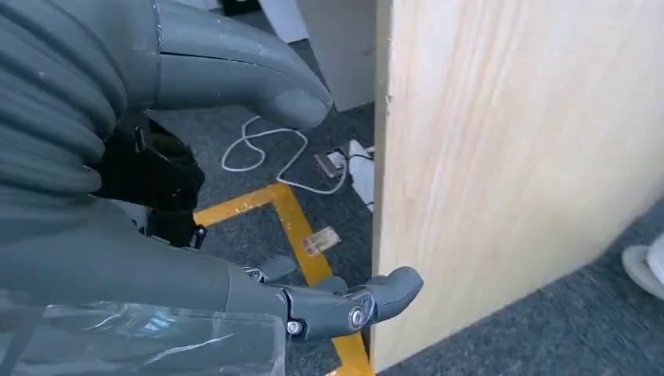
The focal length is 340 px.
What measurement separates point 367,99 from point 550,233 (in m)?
0.816

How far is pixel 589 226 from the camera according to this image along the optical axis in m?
0.554

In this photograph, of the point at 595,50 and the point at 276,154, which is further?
the point at 276,154

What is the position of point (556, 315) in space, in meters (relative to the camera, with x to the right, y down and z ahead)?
(0.455, 0.254, 0.683)

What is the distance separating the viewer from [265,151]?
1.079 metres

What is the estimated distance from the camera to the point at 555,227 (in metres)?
0.486

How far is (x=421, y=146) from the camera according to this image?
24.6 centimetres

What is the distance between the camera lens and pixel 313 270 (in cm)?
78.5

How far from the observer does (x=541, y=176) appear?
0.357 metres

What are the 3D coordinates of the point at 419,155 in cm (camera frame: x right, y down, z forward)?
(6.4, -2.6, 25.1)

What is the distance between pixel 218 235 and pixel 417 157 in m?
0.723

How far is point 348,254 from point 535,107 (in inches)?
23.40

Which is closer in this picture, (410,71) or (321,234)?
(410,71)

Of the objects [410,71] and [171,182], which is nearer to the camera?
[410,71]

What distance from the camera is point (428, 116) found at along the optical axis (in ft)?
0.746

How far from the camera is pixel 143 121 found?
1.301 ft

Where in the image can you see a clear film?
[156, 345]

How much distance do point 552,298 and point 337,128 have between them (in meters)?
0.764
